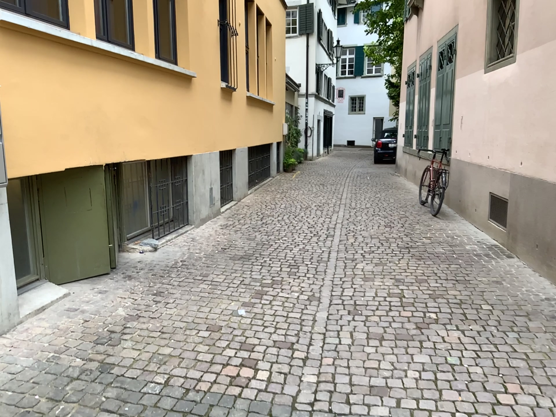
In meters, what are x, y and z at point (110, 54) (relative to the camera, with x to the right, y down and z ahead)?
(-1.50, -1.43, 4.29)

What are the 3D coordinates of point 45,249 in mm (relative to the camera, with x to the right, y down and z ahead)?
(-1957, 353, 3986)

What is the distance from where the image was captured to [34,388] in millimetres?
2486

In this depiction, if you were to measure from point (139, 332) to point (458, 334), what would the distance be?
223 centimetres

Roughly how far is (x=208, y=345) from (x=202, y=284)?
120 centimetres

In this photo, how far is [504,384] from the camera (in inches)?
103

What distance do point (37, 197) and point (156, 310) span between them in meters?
1.39

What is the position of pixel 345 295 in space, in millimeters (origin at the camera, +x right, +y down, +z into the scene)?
(628, 756, 4047)

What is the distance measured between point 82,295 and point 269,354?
5.81 ft

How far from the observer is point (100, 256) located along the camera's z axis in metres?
4.44

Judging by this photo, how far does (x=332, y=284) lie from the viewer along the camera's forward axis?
4.33 m

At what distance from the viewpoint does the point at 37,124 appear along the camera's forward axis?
3391 mm

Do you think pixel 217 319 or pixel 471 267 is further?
pixel 471 267

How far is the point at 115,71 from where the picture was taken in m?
4.40

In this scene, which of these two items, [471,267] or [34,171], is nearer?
[34,171]

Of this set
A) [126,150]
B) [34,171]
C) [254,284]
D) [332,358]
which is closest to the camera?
[332,358]

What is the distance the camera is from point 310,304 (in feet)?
12.7

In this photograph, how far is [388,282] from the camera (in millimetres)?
4332

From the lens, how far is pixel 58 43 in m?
3.60

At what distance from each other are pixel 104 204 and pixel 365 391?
302 centimetres

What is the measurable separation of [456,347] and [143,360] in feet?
6.60

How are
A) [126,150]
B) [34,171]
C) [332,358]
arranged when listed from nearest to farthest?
[332,358] → [34,171] → [126,150]
